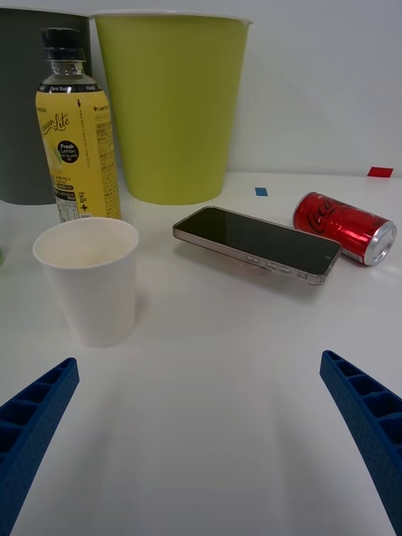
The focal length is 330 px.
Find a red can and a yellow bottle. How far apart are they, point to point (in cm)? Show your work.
Red can: at (342, 228), depth ~ 36.1 cm
Yellow bottle: at (75, 134), depth ~ 28.2 cm
Difference across the image ~ 27.4 cm
Depth difference = 36.1 - 28.2 = 7.9 cm
Straight-line distance = sqrt(difference across the image**2 + depth difference**2) = sqrt(27.4**2 + 7.9**2) = 28.5 cm
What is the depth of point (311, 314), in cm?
29.6
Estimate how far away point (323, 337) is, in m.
0.27
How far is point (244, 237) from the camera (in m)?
0.33
